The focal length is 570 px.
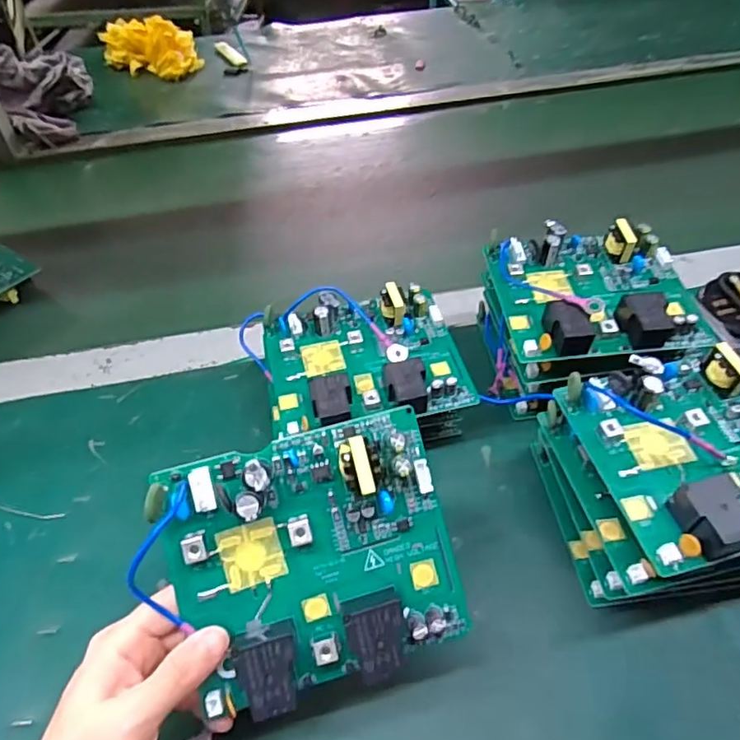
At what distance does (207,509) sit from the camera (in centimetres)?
26.7

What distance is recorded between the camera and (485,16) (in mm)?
1035

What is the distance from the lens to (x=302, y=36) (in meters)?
1.024

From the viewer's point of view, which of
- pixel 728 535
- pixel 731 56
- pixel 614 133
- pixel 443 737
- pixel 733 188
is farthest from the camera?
pixel 731 56

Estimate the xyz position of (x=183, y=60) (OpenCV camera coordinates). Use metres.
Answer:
(-0.300, -0.500, 0.910)

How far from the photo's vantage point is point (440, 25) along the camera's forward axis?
1009 millimetres

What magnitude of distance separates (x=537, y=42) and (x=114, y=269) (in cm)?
77.8

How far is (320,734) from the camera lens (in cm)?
30.0

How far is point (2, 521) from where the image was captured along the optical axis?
387mm

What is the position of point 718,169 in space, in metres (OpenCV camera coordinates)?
(0.371, -0.214, 0.609)

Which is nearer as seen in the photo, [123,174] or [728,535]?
[728,535]

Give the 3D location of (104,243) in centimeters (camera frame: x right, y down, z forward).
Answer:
(-27.6, -13.2, 58.9)

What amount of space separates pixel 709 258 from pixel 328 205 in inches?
15.39

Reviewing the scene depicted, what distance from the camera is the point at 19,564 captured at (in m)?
0.368

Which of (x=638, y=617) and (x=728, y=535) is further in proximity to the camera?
(x=638, y=617)

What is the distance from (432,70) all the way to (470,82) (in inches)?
3.07

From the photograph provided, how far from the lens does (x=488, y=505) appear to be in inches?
15.16

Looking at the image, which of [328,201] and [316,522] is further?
[328,201]

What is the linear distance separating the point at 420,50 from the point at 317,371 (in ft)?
2.542

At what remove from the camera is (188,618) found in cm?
26.5

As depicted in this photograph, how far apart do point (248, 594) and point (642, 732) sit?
211 mm

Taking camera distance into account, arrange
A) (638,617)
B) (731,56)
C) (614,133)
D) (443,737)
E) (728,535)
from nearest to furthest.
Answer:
1. (728,535)
2. (443,737)
3. (638,617)
4. (614,133)
5. (731,56)

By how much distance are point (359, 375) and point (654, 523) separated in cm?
19.8
